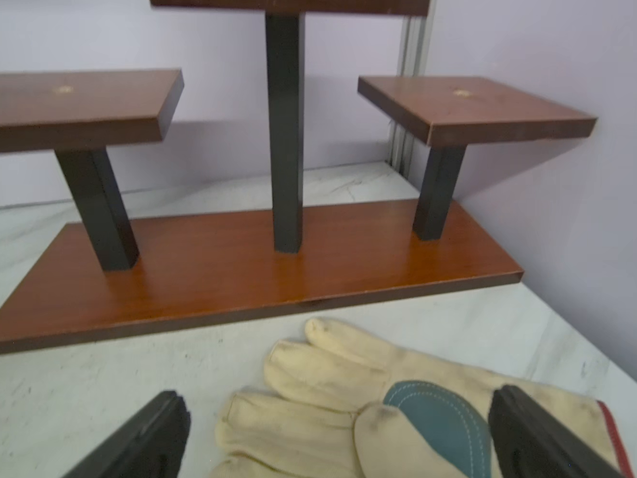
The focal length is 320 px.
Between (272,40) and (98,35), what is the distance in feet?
0.873

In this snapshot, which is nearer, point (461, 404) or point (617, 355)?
point (461, 404)

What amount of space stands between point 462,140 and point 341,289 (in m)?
0.159

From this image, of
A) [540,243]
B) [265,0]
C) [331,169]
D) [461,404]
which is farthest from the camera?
[331,169]

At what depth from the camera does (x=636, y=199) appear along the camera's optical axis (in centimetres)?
24.4

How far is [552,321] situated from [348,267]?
20.1 centimetres

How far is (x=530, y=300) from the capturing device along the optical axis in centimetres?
32.4

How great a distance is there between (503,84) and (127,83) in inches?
14.54

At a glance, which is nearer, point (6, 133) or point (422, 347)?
point (6, 133)

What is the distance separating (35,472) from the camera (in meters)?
0.206

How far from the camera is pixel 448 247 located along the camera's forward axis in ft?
1.179

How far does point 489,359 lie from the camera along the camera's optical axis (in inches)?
10.57

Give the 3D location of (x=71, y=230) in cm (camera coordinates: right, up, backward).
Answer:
(-26.7, 0.9, -36.9)

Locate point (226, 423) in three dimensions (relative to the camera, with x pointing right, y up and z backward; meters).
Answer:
(-0.057, -0.108, -0.215)

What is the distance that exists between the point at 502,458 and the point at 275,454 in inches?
5.84

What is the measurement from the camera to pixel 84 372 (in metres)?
0.256

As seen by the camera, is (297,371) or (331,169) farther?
(331,169)

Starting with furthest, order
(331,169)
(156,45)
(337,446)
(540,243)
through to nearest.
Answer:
(331,169) > (156,45) > (540,243) > (337,446)

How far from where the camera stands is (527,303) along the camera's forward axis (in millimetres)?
321

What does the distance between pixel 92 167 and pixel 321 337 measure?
0.219 metres

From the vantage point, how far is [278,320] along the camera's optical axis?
0.297 meters

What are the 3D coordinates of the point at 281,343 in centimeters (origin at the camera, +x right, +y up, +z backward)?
(-2.8, -7.5, -25.8)

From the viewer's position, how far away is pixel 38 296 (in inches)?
11.56
